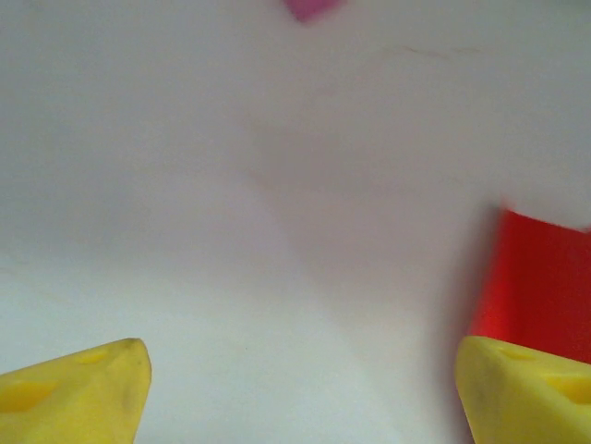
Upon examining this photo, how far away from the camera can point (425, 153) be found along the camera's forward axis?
220mm

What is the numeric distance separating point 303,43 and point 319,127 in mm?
57

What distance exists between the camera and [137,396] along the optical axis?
0.09 metres

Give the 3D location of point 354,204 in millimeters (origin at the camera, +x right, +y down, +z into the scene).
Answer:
(34, -10, 212)

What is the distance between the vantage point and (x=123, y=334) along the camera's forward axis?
0.636 ft

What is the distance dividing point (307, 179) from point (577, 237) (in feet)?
0.54

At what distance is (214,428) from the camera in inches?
7.41

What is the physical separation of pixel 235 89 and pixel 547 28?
210 mm

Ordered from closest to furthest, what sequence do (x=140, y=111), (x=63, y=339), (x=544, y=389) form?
(x=544, y=389)
(x=63, y=339)
(x=140, y=111)

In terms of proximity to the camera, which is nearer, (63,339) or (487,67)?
(63,339)

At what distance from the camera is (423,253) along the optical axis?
209 mm

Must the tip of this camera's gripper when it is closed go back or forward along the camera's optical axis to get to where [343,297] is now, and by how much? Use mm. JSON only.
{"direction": "forward", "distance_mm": 109}

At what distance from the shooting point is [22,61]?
0.22 metres

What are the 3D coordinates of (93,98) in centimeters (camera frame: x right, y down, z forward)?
(-12.1, -7.4, 21.6)

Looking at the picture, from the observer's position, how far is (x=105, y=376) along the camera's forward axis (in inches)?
2.96

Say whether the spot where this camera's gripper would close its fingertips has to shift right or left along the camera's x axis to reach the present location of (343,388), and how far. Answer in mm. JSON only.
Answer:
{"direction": "right", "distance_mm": 24}

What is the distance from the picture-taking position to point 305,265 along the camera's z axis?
0.20 meters

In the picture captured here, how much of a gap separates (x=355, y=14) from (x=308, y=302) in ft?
0.61

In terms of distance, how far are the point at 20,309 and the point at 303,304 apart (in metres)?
0.15

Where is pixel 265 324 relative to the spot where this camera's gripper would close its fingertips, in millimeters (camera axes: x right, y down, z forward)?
(-18, 21, 105)

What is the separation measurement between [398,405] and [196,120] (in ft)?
0.65

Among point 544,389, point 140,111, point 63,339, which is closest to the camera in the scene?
point 544,389

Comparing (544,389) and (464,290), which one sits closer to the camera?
(544,389)

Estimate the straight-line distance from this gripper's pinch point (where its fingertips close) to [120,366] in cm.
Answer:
4.3

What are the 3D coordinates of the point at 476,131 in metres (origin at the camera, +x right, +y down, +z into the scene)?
(0.112, -0.056, 0.224)

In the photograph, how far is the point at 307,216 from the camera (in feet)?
0.69

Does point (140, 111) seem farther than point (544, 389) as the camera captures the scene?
Yes
